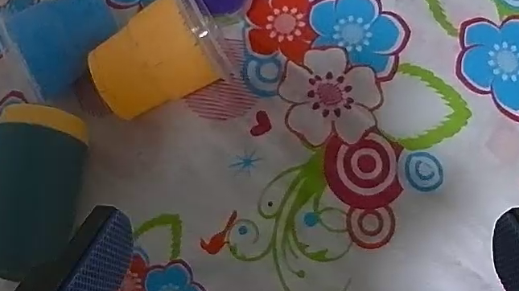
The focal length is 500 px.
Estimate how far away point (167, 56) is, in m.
0.290
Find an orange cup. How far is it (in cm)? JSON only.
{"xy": [165, 52], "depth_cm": 28.9}
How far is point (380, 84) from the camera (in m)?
0.341
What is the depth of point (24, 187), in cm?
25.9
